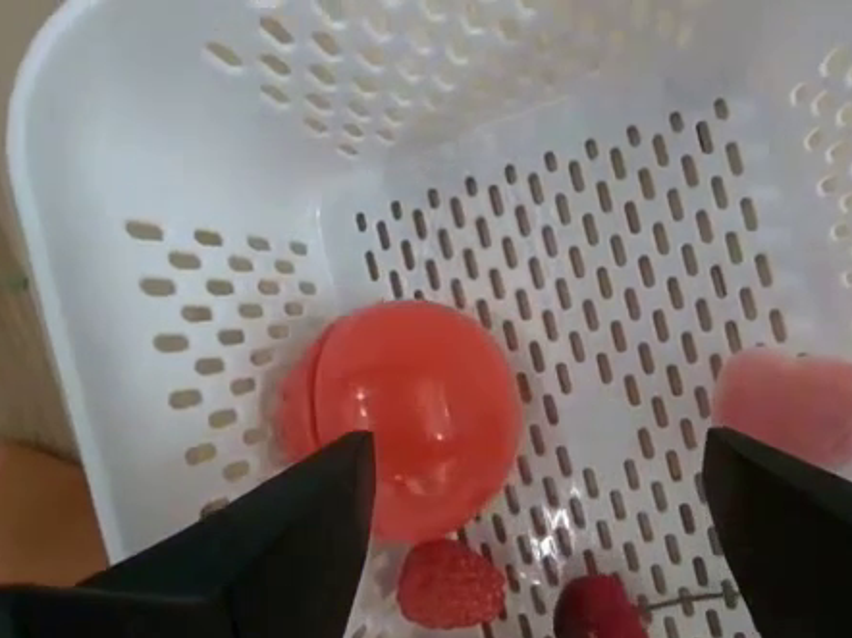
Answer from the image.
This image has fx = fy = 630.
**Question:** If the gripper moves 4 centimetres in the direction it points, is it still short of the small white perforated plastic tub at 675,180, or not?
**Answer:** Yes.

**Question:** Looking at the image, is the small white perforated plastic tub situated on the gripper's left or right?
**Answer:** Right.

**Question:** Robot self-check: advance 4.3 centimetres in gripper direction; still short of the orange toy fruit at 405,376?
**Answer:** No.

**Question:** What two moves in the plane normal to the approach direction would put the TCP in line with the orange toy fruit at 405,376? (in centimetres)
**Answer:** 2.7 centimetres left and 0.7 centimetres up.

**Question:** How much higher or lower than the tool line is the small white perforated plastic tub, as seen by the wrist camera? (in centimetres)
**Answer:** 4.0 centimetres up.

